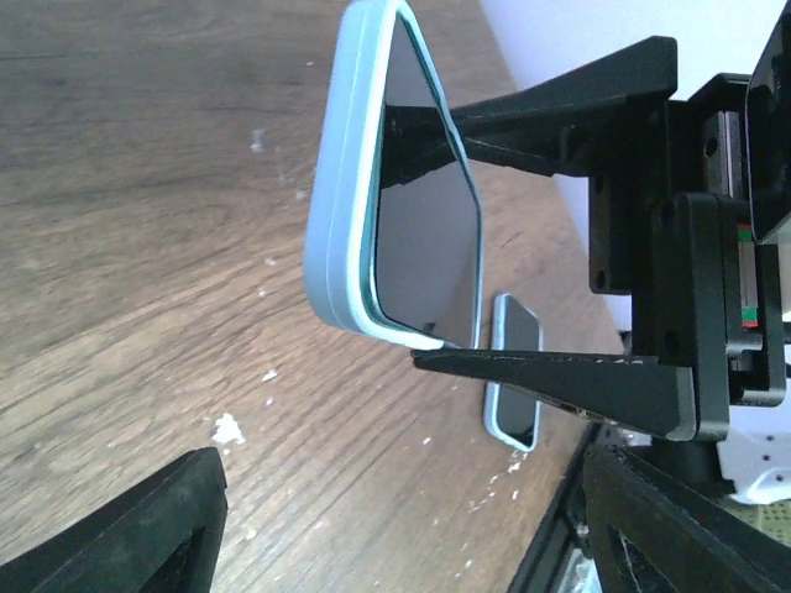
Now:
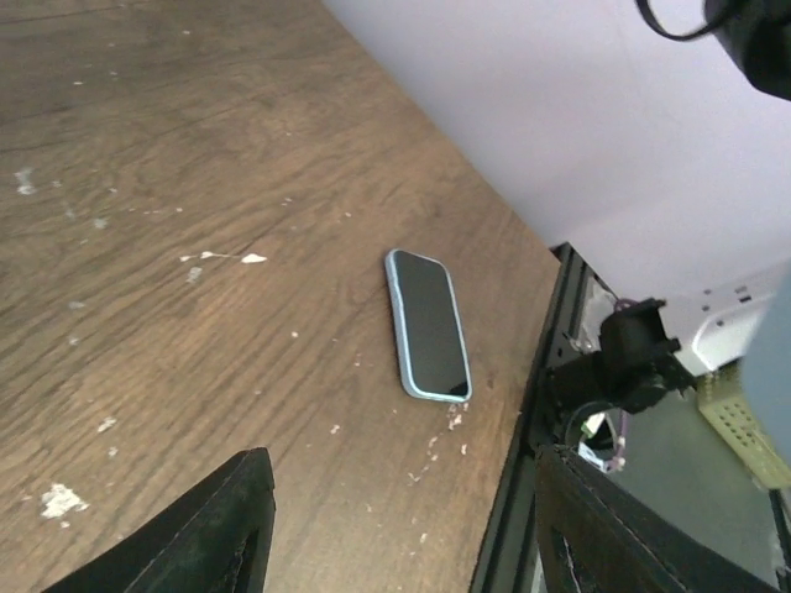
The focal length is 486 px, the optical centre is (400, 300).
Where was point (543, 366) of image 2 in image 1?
[592, 441]
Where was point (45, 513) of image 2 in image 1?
[214, 436]
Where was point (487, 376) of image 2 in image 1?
[546, 434]
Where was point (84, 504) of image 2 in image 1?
[242, 439]
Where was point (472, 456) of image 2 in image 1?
[520, 503]
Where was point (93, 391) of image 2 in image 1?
[266, 342]
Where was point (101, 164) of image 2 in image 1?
[311, 142]
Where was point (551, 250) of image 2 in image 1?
[620, 332]
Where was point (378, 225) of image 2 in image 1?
[496, 265]
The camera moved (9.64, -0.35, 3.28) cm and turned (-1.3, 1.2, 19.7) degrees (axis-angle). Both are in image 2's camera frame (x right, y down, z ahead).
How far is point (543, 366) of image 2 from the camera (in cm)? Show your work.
In image 1: (592, 441)
Lens distortion: small
Without the rotation = (592, 441) rotated by (1.3, -1.2, -19.7) degrees = (613, 358)
Parallax in x = 613 − 543 = 70 px
Pixels from centre = 613 − 400 = 213 px
Depth = (focal length × move right − pixels from centre × move ahead) ÷ parallax = (486 × 9.64 − 213 × 3.28) ÷ 70 = (4685.04 − 698.64) ÷ 70 = 3986.4 ÷ 70 = 56.9 cm
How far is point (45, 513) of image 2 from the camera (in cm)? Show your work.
In image 1: (214, 436)
Lens distortion: small
Without the rotation = (214, 436) rotated by (1.3, -1.2, -19.7) degrees = (259, 482)
Parallax in x = 259 − 45 = 214 px
Pixels from centre = 259 − 400 = -141 px
Depth = (focal length × move right − pixels from centre × move ahead) ÷ parallax = (486 × 9.64 − (-141) × 3.28) ÷ 214 = (4685.04 − (-462.48)) ÷ 214 = 5147.52 ÷ 214 = 24.1 cm
